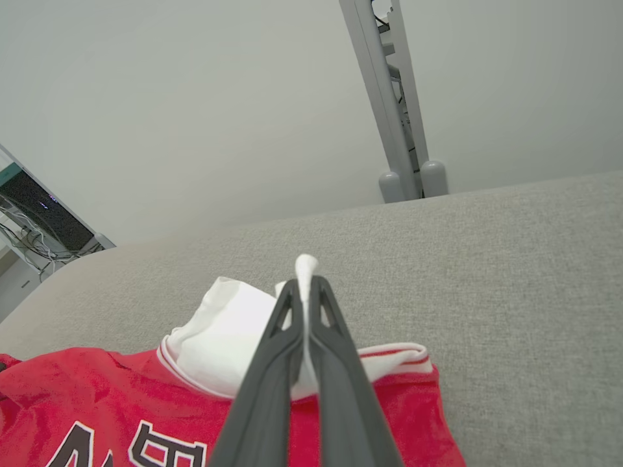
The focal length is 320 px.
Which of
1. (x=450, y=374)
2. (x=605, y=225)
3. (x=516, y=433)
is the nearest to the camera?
(x=516, y=433)

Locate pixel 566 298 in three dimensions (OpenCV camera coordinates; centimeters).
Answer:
(14.8, 3.8, 18.6)

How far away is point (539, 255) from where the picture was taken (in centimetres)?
21.9

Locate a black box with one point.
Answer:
(47, 220)

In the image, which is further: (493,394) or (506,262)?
(506,262)

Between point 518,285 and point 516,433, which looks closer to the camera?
point 516,433

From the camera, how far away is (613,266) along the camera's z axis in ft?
0.628

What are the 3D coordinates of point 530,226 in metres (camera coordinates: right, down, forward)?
(0.157, -0.005, 0.235)

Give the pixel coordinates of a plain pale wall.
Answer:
(179, 98)

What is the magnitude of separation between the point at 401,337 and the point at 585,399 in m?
0.093

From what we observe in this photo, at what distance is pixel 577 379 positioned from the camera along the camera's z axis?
0.149 meters

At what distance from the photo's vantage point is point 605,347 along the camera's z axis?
156mm

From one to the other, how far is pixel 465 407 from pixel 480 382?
1.6 cm

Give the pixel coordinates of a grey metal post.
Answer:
(385, 98)

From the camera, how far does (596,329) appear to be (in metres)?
0.165

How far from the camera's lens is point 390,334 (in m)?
0.210

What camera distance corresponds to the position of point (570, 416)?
13.8cm

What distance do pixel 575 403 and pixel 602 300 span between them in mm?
67

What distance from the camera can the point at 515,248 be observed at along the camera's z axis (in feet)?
0.759
